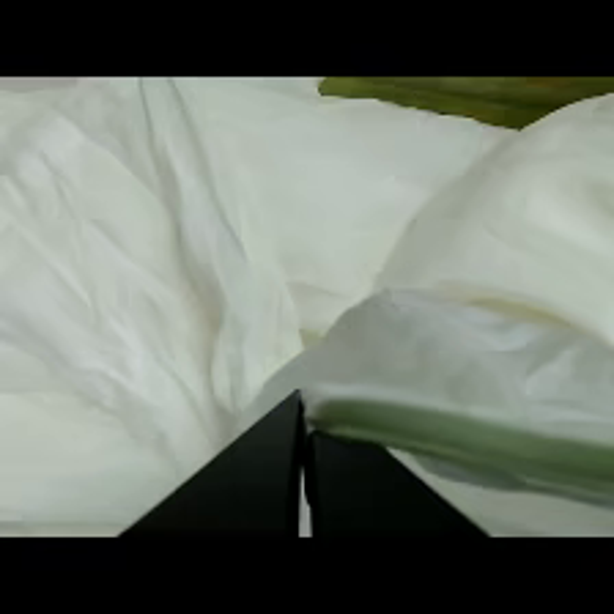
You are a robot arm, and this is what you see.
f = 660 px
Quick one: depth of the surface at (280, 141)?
31.1 cm

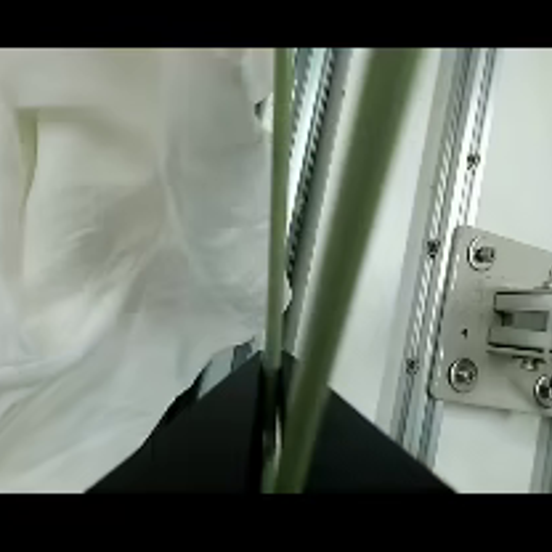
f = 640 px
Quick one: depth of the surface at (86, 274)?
27.3 cm

